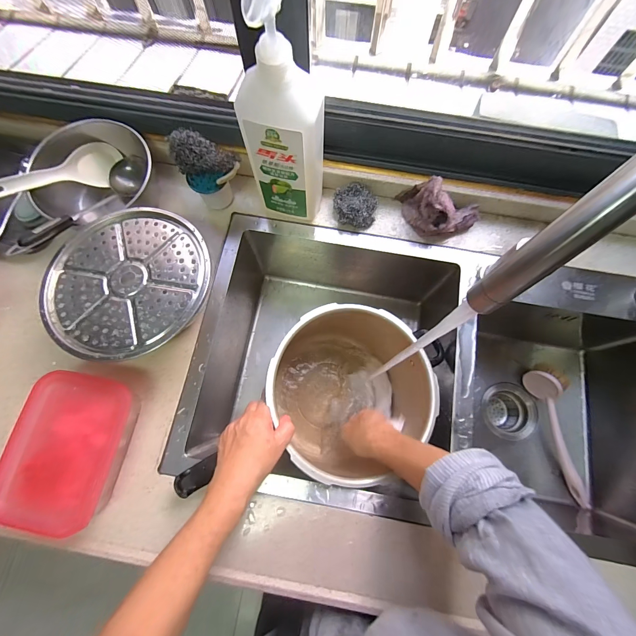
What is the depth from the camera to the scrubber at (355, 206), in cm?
52.4
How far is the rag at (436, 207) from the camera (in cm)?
49.9
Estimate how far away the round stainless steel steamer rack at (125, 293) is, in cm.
40.7
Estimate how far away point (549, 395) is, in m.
0.56
